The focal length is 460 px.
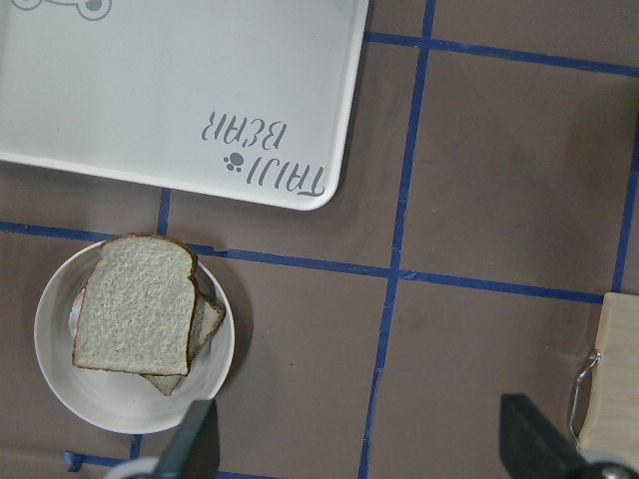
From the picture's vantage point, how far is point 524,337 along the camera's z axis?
0.492 meters

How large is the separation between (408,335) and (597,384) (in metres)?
0.203

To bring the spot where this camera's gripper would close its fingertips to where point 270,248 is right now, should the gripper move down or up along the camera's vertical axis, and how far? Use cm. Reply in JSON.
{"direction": "up", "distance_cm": 4.8}

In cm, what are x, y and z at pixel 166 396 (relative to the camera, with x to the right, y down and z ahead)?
(-16.4, 16.6, 49.0)

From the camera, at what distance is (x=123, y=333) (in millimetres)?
447

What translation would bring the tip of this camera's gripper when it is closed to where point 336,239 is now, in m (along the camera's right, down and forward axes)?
(0.004, -0.057, 0.325)

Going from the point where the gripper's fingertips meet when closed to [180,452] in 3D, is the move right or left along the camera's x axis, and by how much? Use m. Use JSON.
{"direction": "left", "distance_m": 0.047}

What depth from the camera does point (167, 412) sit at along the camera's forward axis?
1.579 ft

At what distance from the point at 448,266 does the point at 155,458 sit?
14.70 inches

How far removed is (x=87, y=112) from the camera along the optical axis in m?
0.473

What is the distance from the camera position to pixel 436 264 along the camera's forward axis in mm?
487

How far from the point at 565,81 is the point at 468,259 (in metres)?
0.210

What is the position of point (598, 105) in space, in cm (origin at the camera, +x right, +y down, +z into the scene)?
(28.8, -14.0, 48.1)

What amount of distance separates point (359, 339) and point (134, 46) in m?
0.380

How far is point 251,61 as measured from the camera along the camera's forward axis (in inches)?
18.61

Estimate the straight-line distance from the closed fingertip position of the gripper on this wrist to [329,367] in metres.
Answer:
0.340

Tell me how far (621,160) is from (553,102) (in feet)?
0.310

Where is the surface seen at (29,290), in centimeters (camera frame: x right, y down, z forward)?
(-30.7, 5.4, 48.7)

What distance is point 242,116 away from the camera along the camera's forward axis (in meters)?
0.475

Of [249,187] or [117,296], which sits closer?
[117,296]

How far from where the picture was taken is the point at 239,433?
1.622 ft

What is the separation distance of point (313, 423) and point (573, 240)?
1.102 feet

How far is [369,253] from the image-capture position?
48.6 centimetres

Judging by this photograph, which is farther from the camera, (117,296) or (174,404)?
(174,404)
